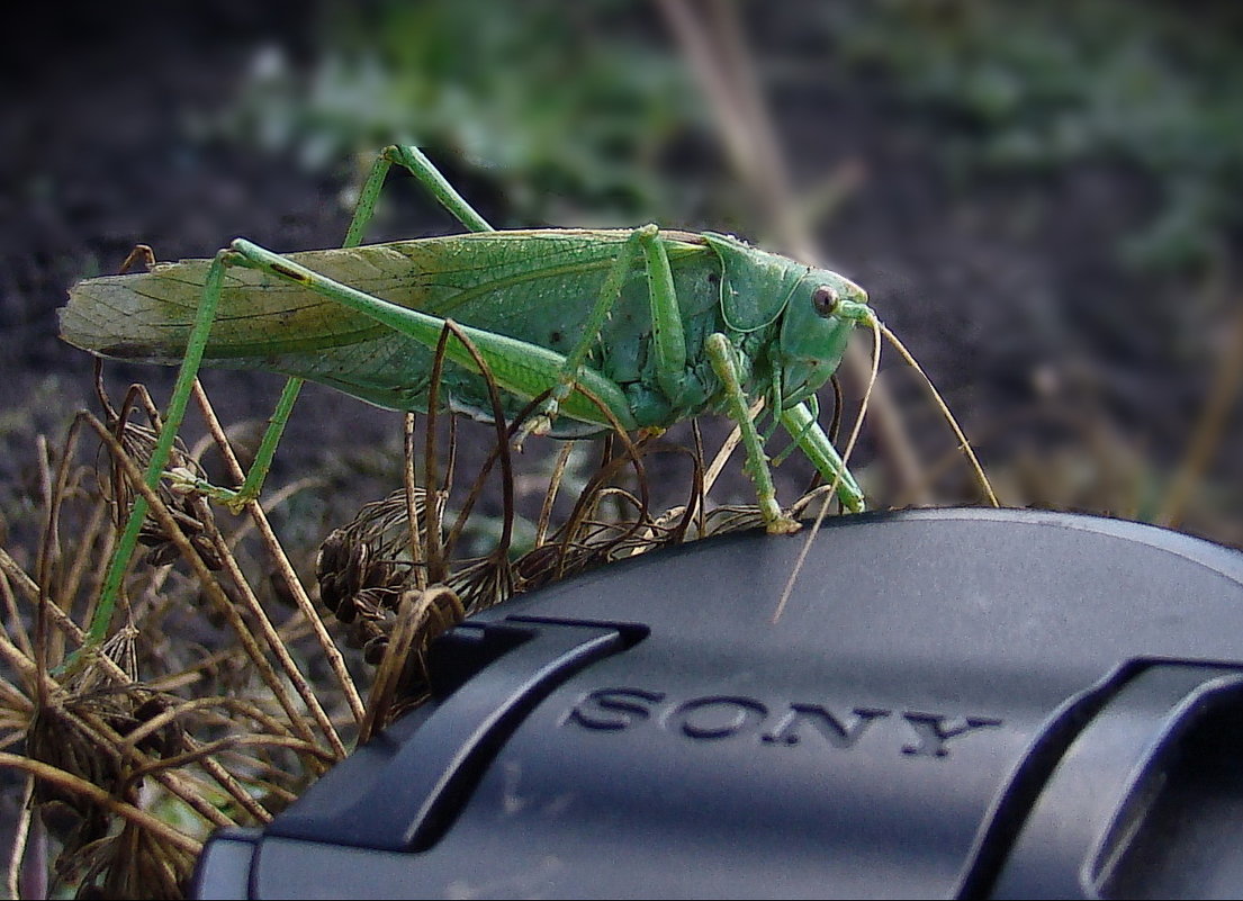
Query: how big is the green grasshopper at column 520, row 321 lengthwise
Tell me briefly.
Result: About 2.0 inches, I think.
